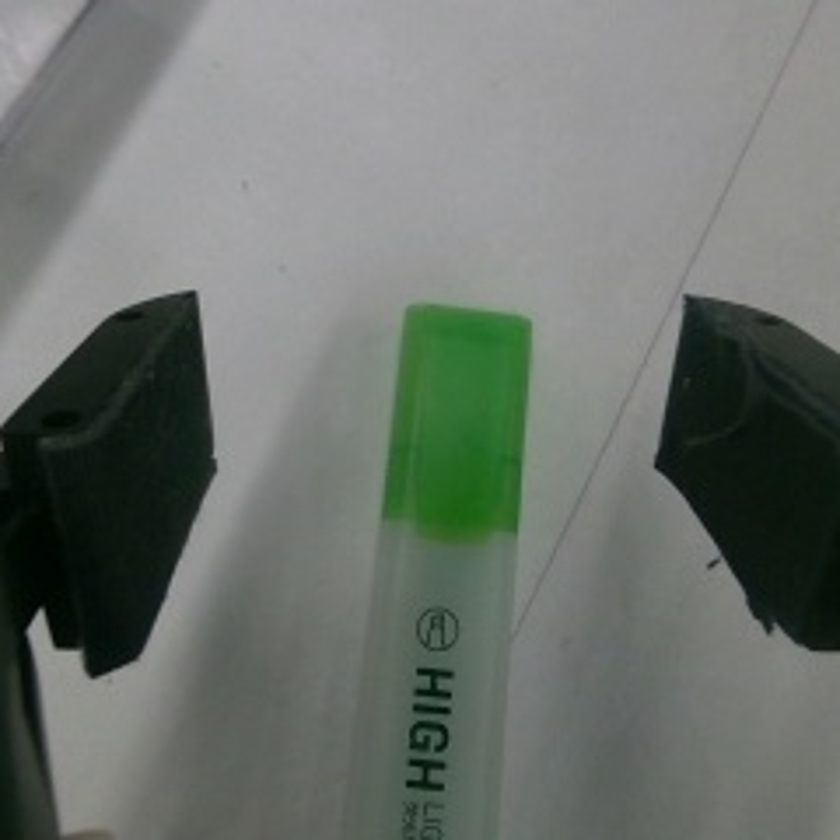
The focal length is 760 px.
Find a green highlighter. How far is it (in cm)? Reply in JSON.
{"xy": [432, 701], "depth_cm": 12.2}
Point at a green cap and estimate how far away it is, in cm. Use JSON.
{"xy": [453, 491], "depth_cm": 12.8}
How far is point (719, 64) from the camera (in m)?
0.164
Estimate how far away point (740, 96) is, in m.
0.162
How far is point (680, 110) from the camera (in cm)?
16.1
